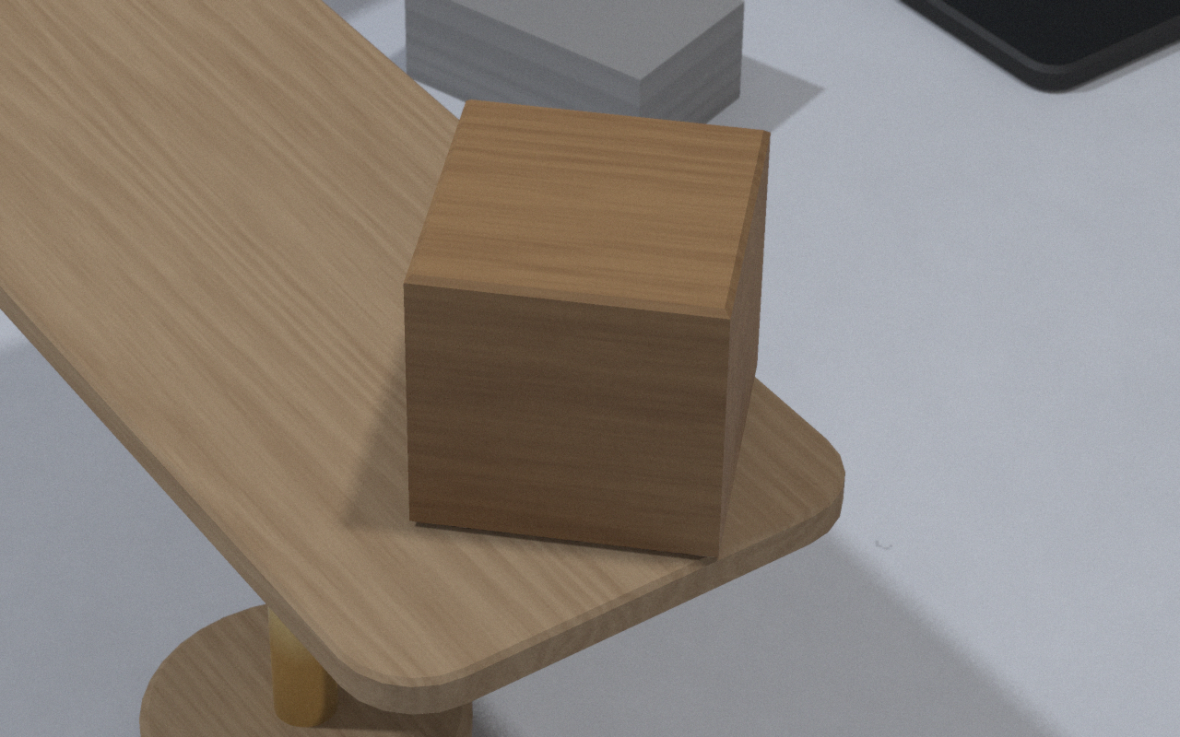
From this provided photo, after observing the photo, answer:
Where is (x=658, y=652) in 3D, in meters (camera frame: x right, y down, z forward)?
(0.015, 0.061, 0.724)

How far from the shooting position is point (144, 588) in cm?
73.8

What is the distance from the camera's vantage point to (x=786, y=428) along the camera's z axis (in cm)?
58.3

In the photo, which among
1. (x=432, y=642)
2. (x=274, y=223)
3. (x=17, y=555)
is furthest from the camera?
(x=17, y=555)

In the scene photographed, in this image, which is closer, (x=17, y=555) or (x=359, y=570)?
(x=359, y=570)

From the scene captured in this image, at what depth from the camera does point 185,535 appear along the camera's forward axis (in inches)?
29.57

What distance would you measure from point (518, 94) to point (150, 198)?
25.0cm

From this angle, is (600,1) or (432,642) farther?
(600,1)

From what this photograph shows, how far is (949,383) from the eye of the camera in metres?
0.80

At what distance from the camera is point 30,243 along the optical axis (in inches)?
24.48

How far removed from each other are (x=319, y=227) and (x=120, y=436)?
0.207ft

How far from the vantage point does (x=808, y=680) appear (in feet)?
2.35

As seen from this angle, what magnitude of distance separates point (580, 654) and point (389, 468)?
15.9cm

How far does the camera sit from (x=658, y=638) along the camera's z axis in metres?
0.73

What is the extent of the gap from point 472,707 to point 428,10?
23.9 cm

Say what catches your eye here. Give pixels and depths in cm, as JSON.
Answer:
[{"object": "block", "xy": [582, 53], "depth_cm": 85.1}]

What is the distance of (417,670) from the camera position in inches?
21.08

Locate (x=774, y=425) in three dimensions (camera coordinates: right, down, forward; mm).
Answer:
(32, 10, 584)
